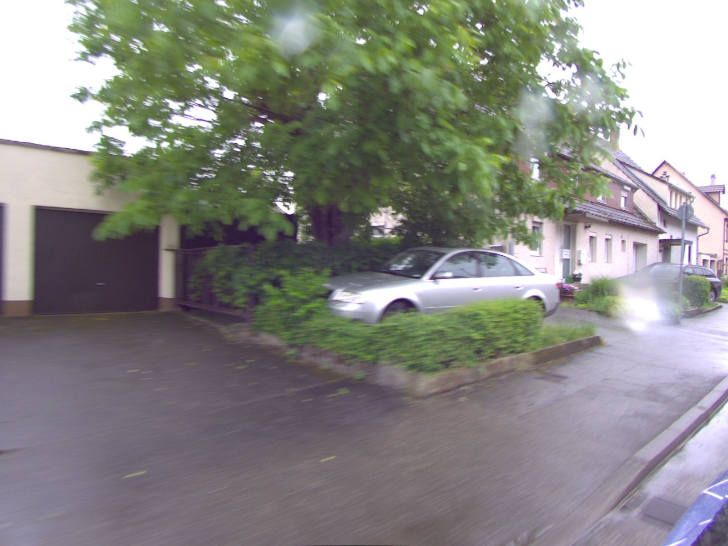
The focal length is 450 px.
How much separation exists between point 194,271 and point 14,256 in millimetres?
3422

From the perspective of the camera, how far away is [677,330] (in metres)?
10.1

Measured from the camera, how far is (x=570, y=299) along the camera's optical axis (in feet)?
44.2

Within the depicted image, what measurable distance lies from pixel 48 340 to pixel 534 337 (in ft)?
23.8

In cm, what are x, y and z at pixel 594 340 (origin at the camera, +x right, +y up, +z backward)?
(396, -111, -787)

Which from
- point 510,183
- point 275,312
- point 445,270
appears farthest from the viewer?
point 510,183

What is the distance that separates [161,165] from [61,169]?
10.6ft

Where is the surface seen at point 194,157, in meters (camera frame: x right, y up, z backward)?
(-2.56, 1.68, -6.75)

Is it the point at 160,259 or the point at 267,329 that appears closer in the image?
the point at 267,329

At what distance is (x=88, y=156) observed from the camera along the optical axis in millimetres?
8852

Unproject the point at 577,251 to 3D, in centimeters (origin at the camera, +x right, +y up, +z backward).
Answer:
(761, 73, -1630)

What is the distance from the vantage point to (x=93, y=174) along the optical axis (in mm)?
9130

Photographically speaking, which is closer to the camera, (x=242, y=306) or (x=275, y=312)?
(x=275, y=312)

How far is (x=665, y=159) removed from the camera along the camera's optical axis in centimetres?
4052

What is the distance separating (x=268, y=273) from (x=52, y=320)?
15.5 feet

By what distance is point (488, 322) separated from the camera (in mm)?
5552

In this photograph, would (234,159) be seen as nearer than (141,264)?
Yes

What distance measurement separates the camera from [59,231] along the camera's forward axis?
936 cm

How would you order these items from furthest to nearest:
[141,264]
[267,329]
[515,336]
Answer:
[141,264] > [267,329] > [515,336]

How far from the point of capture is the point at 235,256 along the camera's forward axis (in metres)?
7.53

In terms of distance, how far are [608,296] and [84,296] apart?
1251 centimetres

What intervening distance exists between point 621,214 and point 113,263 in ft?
60.6

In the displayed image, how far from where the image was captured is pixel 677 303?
38.2 ft
